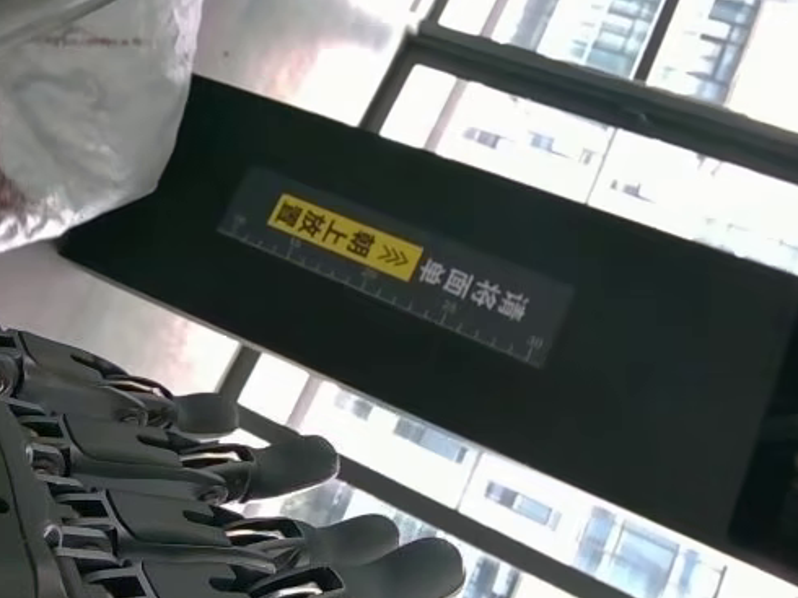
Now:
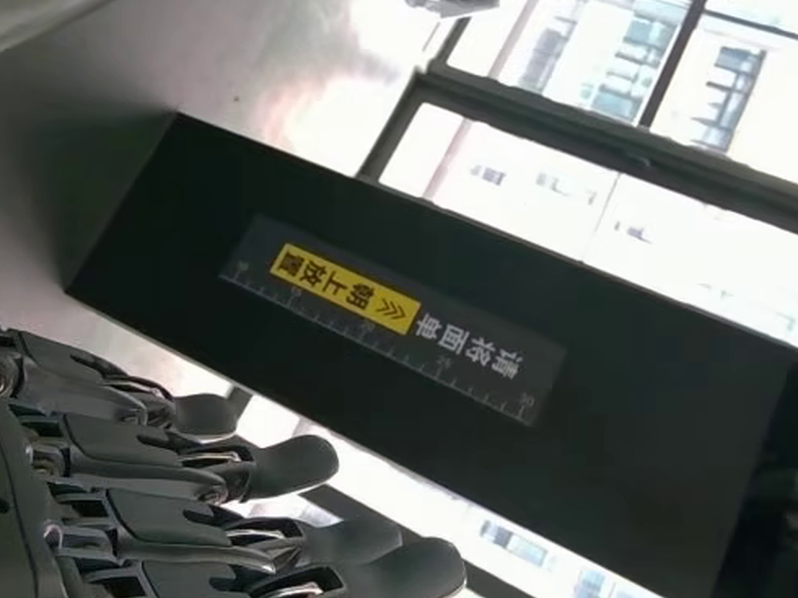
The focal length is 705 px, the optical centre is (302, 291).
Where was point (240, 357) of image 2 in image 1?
[242, 312]
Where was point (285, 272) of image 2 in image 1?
[283, 224]
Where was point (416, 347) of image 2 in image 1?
[420, 294]
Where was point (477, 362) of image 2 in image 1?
[483, 306]
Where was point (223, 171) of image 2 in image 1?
[216, 125]
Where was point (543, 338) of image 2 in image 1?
[549, 278]
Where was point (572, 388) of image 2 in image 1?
[580, 329]
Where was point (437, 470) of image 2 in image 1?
[445, 416]
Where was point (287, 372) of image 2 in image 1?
[291, 325]
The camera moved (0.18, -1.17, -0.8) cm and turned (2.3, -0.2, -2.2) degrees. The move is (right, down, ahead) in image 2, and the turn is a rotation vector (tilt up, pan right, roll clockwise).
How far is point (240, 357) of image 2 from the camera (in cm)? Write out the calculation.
Same point in image 1: (242, 312)
Lens distortion: small
Corrected for the turn = (242, 312) rotated by (-2.3, 0.2, 2.2) degrees = (243, 338)
Parallax in y = 338 − 357 = -19 px
Pixels from centre = 338 − 291 = 47 px
Depth = (focal length × move down − pixels from centre × move ahead) / parallax = (705 × (-1.17) − 47 × (-0.8)) / (-19) = (-824.85 − (-37.6)) / (-19) = -787.25 / (-19) = 41.4 cm
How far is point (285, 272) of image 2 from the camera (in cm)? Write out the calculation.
Same point in image 1: (283, 224)
Lens distortion: small
Corrected for the turn = (283, 224) rotated by (-2.3, 0.2, 2.2) degrees = (288, 252)
Parallax in y = 252 − 272 = -20 px
Pixels from centre = 252 − 291 = -39 px
Depth = (focal length × move down − pixels from centre × move ahead) / parallax = (705 × (-1.17) − (-39) × (-0.8)) / (-20) = (-824.85 − 31.2) / (-20) = -856.05 / (-20) = 42.8 cm
